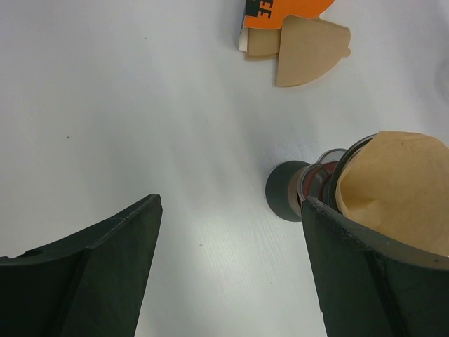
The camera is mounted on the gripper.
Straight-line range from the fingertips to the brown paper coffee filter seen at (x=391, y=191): 17.5 centimetres.
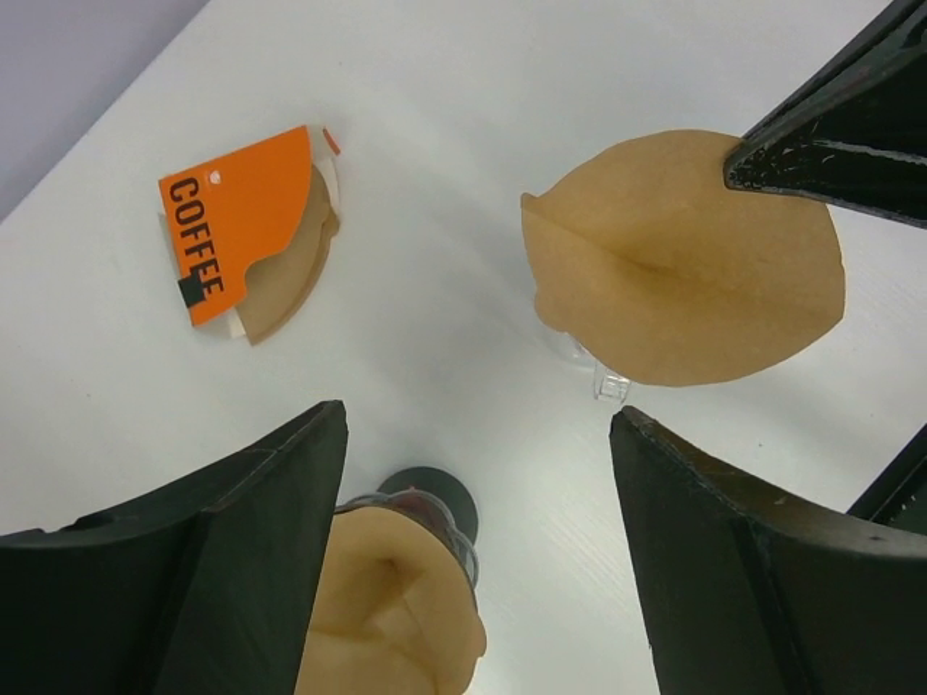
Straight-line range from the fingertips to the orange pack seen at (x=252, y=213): 35.2 centimetres.
